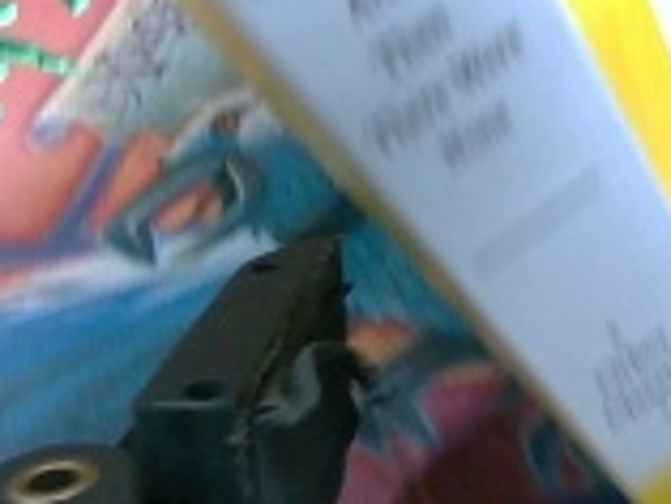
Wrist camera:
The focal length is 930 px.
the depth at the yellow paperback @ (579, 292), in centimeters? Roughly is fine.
That's 6 cm.

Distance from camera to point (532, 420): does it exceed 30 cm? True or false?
False.

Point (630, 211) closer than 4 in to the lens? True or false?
True.

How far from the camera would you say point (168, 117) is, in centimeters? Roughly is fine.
It's 16 cm away.

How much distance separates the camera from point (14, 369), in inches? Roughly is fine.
Around 5 in.

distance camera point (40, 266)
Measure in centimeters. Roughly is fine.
About 15 cm from the camera.

